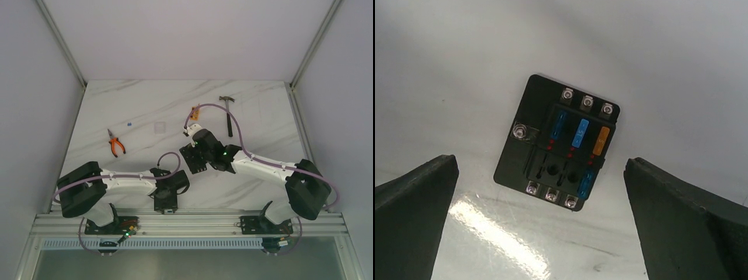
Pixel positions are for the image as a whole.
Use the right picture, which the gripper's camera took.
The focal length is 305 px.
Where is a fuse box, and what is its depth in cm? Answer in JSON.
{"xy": [558, 143], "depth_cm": 21.1}
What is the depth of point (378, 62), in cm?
22.5
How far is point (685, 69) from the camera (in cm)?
22.6
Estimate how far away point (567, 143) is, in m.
0.211
